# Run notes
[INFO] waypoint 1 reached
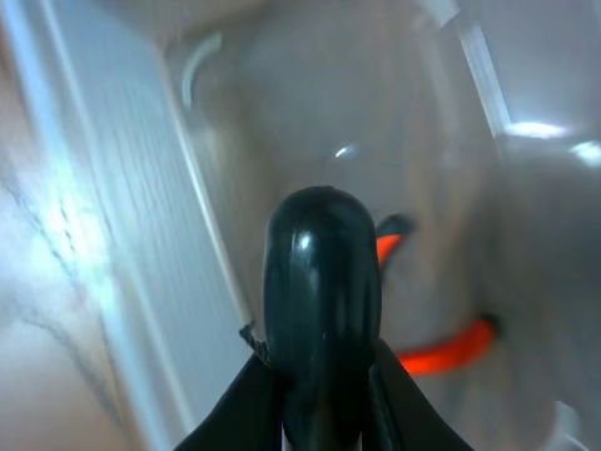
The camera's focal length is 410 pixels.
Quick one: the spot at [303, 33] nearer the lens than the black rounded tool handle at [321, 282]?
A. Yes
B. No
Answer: B.
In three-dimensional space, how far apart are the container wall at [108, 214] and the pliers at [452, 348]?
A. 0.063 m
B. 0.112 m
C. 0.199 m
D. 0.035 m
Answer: C.
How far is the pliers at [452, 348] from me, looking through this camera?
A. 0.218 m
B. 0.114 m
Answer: A.
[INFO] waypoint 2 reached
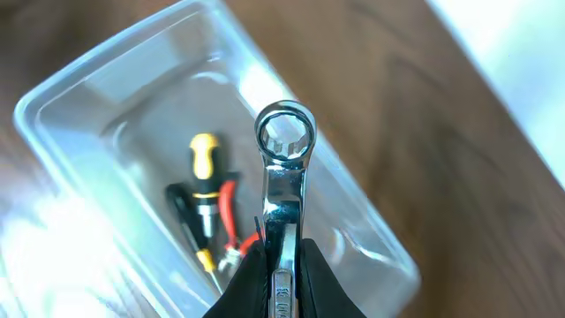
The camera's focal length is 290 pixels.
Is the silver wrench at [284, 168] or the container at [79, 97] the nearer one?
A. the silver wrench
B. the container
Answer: A.
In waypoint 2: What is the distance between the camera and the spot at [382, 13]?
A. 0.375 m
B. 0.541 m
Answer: A.
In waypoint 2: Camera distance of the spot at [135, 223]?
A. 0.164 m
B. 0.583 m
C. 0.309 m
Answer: C.
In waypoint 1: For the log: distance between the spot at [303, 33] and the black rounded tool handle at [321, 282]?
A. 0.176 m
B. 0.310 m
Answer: A.
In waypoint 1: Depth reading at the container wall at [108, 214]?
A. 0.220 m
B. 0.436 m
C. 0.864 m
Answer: A.
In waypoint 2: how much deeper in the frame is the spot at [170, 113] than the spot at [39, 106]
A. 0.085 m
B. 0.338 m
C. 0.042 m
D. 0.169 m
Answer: A.
